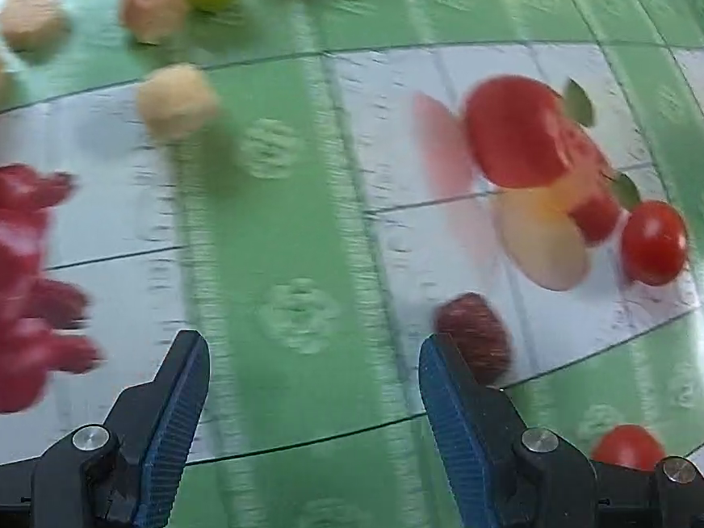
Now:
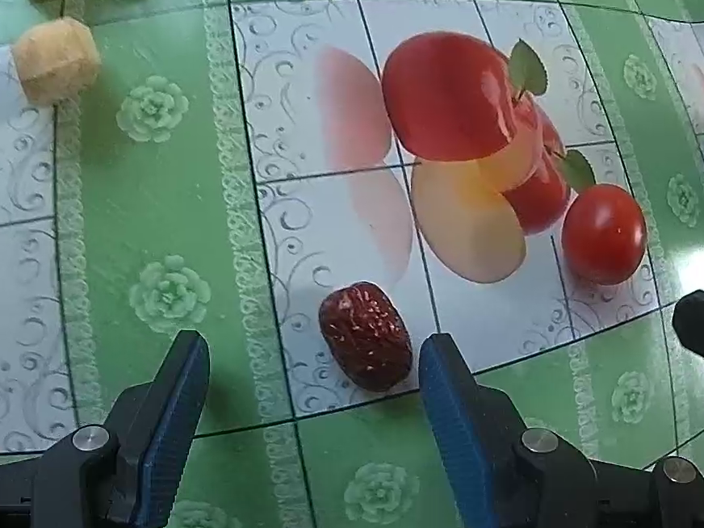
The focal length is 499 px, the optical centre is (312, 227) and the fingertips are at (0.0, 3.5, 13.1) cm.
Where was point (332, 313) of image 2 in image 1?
[447, 320]
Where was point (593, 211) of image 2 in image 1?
[643, 224]
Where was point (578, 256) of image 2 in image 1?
[633, 263]
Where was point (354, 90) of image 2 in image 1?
[440, 129]
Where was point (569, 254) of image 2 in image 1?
[626, 262]
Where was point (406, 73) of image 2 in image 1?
[481, 113]
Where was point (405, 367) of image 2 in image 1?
[508, 364]
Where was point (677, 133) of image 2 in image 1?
out of view
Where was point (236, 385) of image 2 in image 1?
[361, 390]
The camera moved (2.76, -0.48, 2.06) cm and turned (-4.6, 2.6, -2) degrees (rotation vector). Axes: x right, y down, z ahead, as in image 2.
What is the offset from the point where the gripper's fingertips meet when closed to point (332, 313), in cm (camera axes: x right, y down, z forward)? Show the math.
In image 1: (447, 320)
Lens distortion: small
Without the rotation = (447, 320) rotated by (4.6, -2.6, 2) degrees = (419, 282)
Shift in x = 419 − 332 = 87 px
Pixels from centre = 419 − 312 = 107 px
Depth = (focal length × move right − pixels from centre × move ahead) / shift = (499 × 2.76 − 107 × 2.06) / 87 = (1377.24 − 220.42) / 87 = 1156.82 / 87 = 13.3 cm
Right of the camera = (x − centre x) × depth / focal length = (332 − 312) × 13.3 / 499 = 0.5 cm
Down from the camera = (y − centre y) × depth / focal length = (313 − 227) × 13.3 / 499 = 2.3 cm
From the fingertips = (right, down, depth) − fingertips = (0.5, 2.3, 13.3) − (0.0, 3.5, 13.1) = (0.5, -1.2, 0.2) cm
Would closing now pinch that exact spot? maybe
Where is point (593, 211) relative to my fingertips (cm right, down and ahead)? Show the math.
In image 1: (643, 224)
Lens distortion: too large to triangulate
Depth ≈ 13.8 cm
Right of the camera ≈ 8.8 cm
Down from the camera ≈ -0.5 cm
From the fingertips = (right, down, depth) − fingertips = (8.8, -0.5, 13.8) − (0.0, 3.5, 13.1) = (8.8, -4.0, 0.7) cm
Would closing now pinch that exact spot? no
